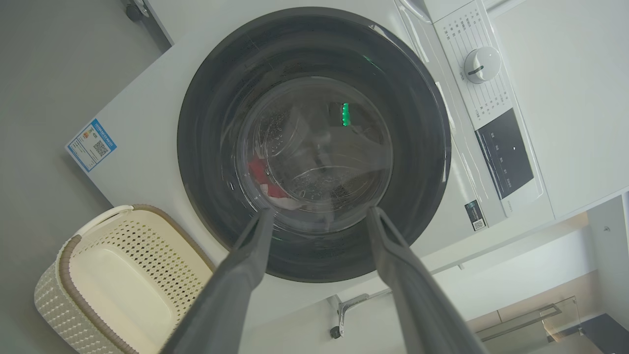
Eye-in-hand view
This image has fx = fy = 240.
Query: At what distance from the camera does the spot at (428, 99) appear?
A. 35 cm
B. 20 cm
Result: A.
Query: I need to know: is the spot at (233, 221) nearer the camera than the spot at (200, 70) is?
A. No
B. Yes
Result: A.
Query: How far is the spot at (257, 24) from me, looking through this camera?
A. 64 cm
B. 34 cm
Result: B.
